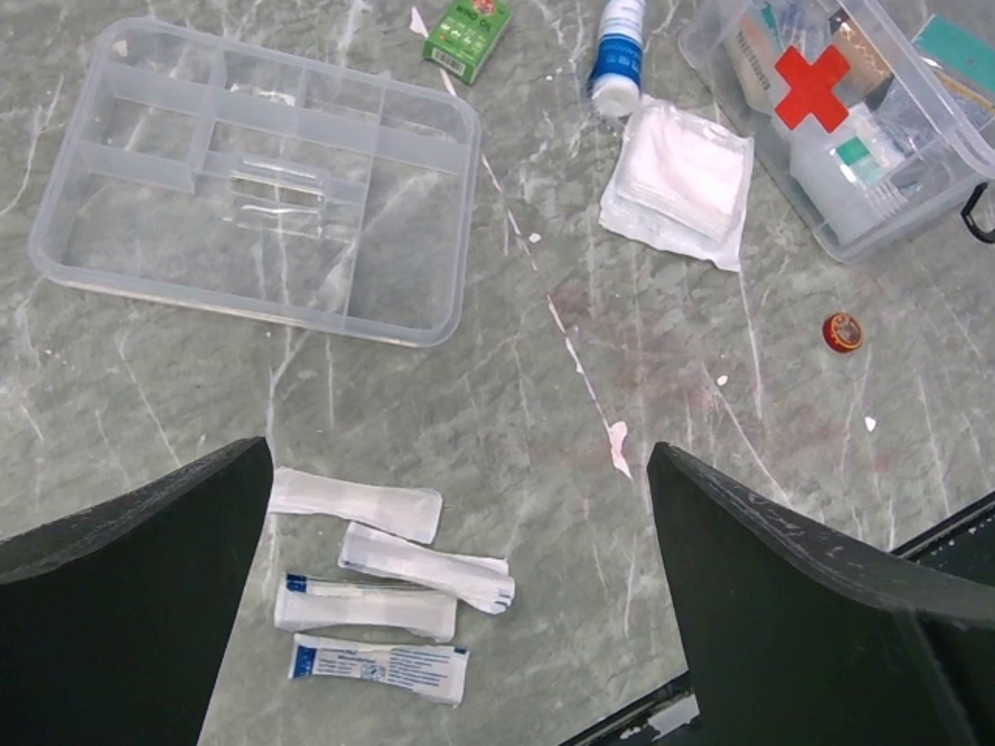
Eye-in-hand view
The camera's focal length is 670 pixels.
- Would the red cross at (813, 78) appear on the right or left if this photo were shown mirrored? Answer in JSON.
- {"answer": "left"}
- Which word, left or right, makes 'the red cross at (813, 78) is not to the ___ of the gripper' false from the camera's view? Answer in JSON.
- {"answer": "right"}
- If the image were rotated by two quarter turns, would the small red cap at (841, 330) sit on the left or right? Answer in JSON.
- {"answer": "left"}
